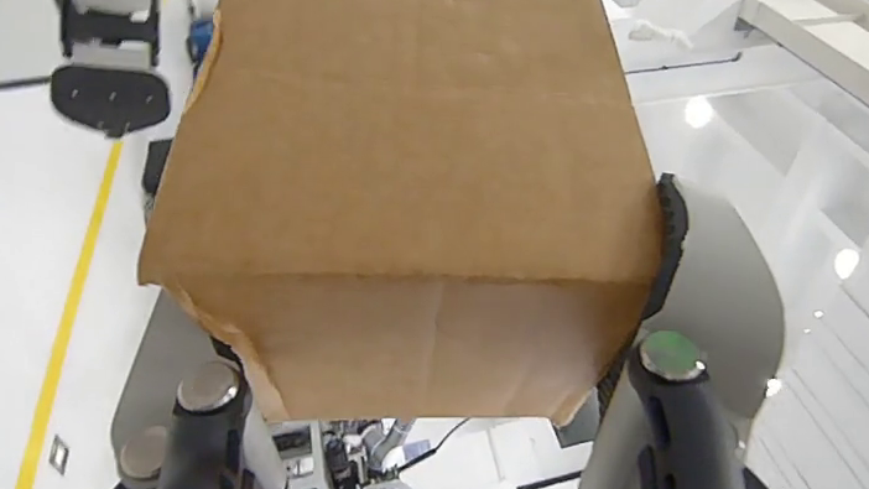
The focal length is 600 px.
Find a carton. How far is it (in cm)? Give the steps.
Location: (399, 181)
Edges: (163, 178), (656, 213)
Size in pixels = √((656 − 163)² + (213 − 178)²) = 494 px
Real size ≈ 7.8 cm
Depth = focal length × real size ÷ size in pixels = 600 × 7.8 ÷ 494 = 9.5 cm
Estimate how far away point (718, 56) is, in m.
4.28
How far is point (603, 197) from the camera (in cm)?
9.9
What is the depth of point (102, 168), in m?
3.01
